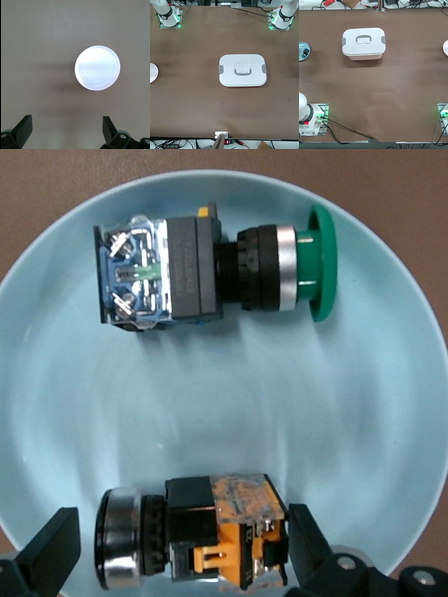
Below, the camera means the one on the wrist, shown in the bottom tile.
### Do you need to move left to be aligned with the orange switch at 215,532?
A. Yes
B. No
B.

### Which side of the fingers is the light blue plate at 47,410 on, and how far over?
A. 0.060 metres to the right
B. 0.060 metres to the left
B.

